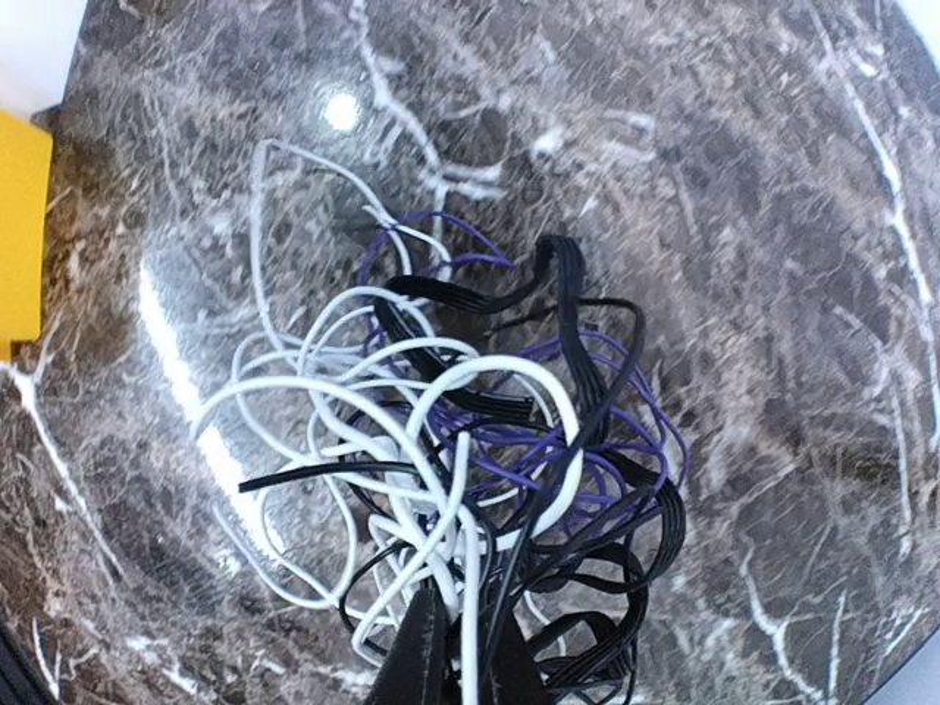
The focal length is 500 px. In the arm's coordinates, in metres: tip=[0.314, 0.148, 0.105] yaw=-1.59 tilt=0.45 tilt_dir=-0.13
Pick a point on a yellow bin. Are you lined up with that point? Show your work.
Yellow bin: pixel (27, 213)
Going straight down, the gripper lands at: (446, 488)
Offset right in the image ≈ -0.192 m
Offset up in the image ≈ 0.117 m
Image right, in the arm's axes = (cos(yaw), sin(yaw)) = (cos(-1.59), sin(-1.59)) = (-0.019, -1.000)
Image up, in the arm's axes = (-sin(yaw), cos(yaw)) = (1.000, -0.019)
Move = offset right × image right + offset up × image up = -0.192 × (-0.019, -1.000) + 0.117 × (1.000, -0.019) = (0.121, 0.190) m
Target = tip + move = (0.314, 0.148) + (0.121, 0.190) = (0.435, 0.338) m
Length of the move = √(0.121² + 0.190²) = 0.225 m
Lined up (within 0.02 m)? 0.225 ≥ 0.02, so no
